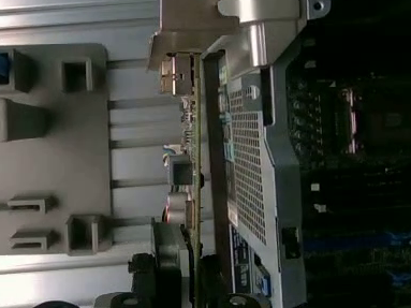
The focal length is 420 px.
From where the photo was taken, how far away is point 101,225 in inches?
15.75

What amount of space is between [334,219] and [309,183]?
44 mm

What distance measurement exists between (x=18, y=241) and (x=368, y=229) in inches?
13.38

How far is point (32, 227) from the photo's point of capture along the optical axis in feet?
1.33

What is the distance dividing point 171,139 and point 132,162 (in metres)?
0.04

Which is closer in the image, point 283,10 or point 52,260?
point 283,10

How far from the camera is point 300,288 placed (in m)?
0.28

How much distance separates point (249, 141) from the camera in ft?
1.03

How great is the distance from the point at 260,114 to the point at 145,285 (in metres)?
0.18

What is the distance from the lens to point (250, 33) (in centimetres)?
26.8

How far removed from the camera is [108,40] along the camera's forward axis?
0.41 meters

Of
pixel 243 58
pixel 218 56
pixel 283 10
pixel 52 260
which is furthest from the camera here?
pixel 52 260

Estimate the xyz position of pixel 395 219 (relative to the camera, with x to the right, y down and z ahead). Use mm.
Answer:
(186, 64, 442)

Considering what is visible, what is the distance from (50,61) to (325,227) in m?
0.32

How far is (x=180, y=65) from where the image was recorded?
145mm

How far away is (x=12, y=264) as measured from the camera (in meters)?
0.41

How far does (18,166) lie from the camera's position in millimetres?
399

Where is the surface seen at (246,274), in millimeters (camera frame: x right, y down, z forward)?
(39, 118, 428)

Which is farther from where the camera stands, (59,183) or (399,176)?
(399,176)

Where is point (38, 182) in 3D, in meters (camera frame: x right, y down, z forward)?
(-0.166, 0.029, 0.403)

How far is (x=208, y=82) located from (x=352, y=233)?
205 mm

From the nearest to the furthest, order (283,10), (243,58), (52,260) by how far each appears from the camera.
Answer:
(283,10) → (243,58) → (52,260)

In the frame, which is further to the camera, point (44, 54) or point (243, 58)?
point (44, 54)
